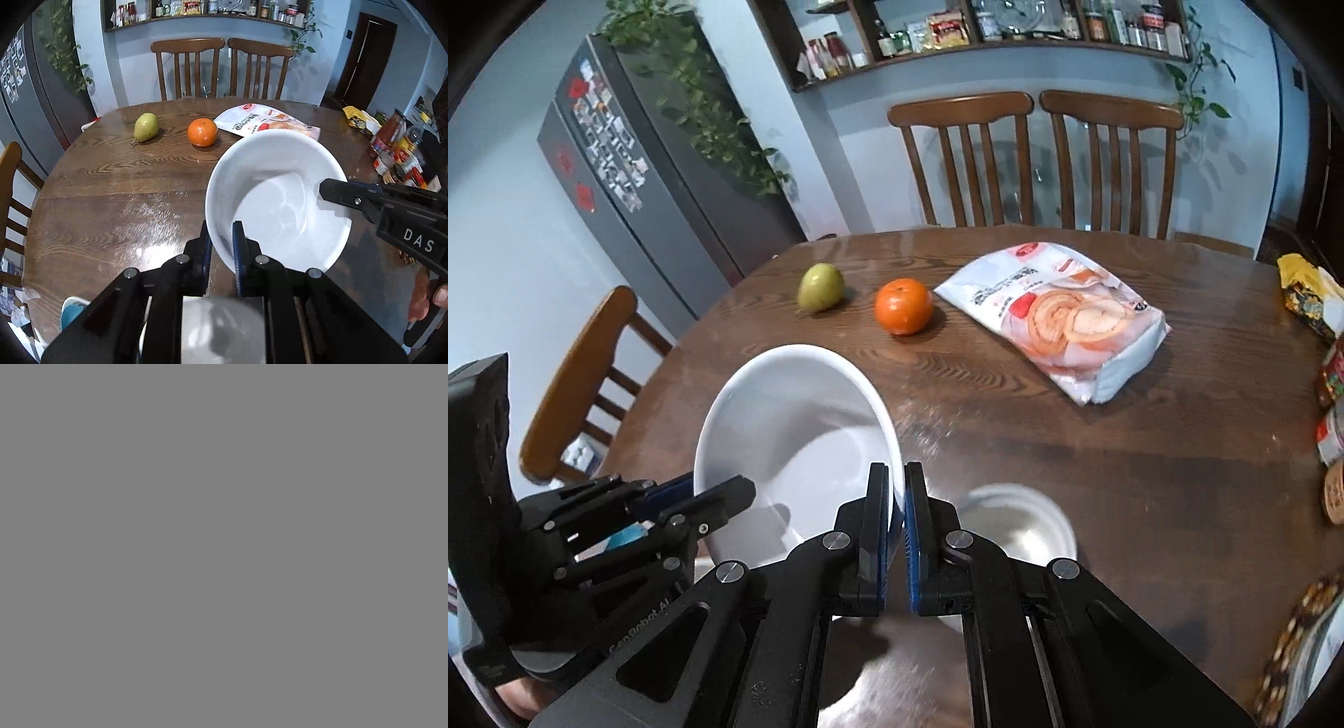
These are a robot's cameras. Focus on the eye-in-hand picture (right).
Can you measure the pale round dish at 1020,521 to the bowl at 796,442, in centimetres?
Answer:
13.8
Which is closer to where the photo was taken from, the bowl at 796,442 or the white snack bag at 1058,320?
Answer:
bowl
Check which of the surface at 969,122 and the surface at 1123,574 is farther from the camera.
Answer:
surface at 969,122
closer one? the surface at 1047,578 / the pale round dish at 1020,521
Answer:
surface at 1047,578
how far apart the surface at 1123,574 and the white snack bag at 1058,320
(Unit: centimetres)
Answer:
20.3
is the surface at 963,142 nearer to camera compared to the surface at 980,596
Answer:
No
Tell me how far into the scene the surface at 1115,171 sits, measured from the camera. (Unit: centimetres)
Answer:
72.1
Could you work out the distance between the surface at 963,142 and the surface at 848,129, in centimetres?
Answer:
51.6
